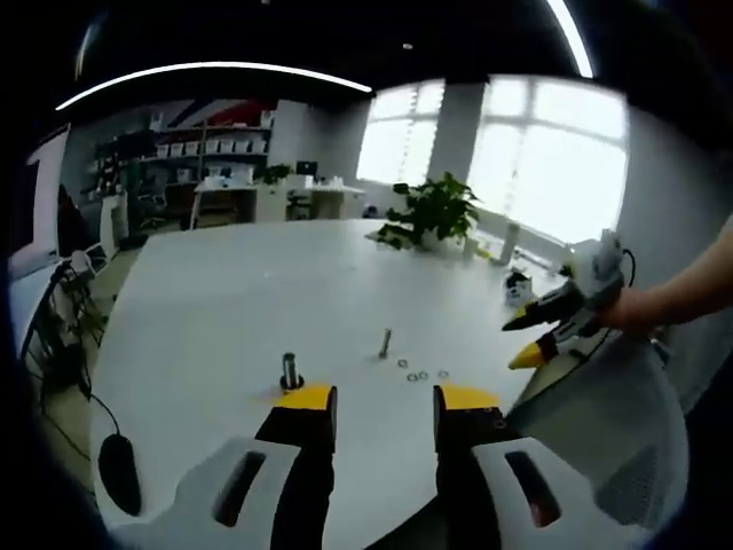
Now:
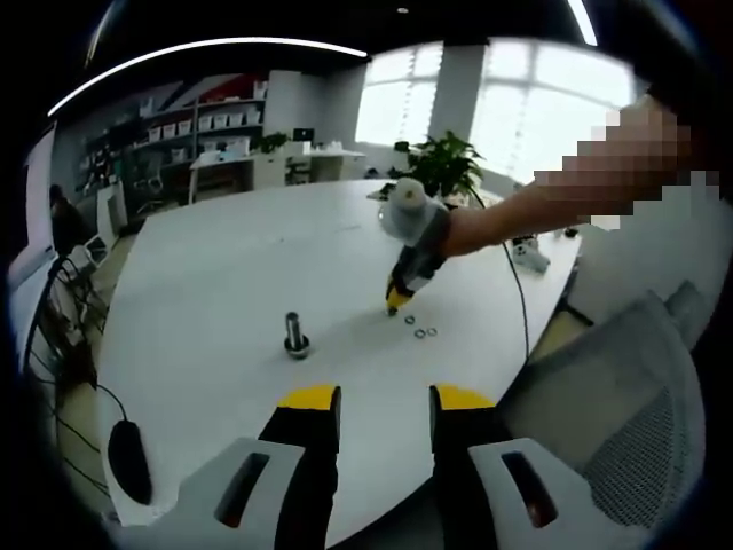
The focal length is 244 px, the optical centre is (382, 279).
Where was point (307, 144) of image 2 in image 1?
[309, 178]
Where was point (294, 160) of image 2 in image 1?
[296, 194]
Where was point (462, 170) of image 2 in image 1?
[459, 212]
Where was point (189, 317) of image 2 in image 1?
[187, 346]
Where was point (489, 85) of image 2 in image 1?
[488, 124]
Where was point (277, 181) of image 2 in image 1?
[278, 214]
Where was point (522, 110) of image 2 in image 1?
[520, 149]
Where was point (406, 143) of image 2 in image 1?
[405, 185]
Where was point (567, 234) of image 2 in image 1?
[562, 273]
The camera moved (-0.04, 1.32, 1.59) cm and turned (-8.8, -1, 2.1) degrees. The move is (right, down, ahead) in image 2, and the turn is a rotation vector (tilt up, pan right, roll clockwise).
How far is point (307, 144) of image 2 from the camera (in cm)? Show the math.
Same point in image 1: (309, 178)
Lens distortion: too large to triangulate
Depth ~ 271.1 cm
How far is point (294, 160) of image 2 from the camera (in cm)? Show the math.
Same point in image 1: (296, 194)
Lens distortion: too large to triangulate
Depth ~ 400.8 cm
